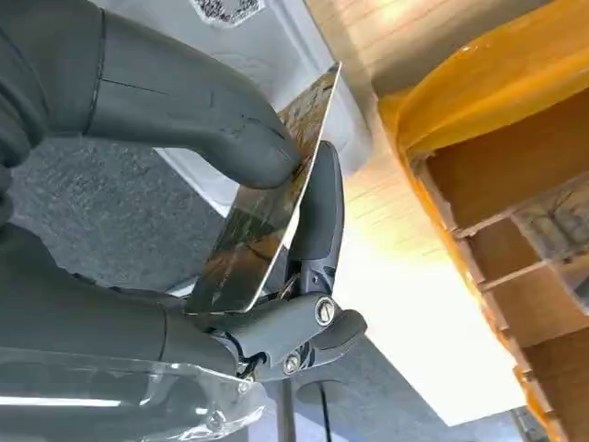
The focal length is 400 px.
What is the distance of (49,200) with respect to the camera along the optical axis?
1118 millimetres

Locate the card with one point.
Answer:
[265,197]

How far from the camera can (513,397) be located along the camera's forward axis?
1.537 ft

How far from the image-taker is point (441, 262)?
11.59 inches

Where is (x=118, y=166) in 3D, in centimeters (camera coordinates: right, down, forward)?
(-47.5, -14.7, 105.8)

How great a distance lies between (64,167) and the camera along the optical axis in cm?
104.5

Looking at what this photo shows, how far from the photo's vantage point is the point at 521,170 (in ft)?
0.51

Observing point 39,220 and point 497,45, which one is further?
point 39,220

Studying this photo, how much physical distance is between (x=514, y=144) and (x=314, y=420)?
2.48m

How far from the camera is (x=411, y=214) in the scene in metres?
0.26

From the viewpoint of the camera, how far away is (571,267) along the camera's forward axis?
0.12 meters

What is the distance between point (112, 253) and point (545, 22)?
1330 millimetres

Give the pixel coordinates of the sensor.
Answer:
(279, 55)

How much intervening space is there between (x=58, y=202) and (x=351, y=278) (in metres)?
1.10

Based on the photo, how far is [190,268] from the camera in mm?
1349

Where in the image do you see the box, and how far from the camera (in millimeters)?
(555, 212), 138 millimeters

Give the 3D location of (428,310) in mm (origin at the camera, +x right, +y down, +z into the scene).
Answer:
(111, 75, 333)

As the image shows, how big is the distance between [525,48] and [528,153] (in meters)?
0.04

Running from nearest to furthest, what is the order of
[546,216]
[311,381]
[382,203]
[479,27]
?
[546,216] → [479,27] → [382,203] → [311,381]

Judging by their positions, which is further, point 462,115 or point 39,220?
point 39,220
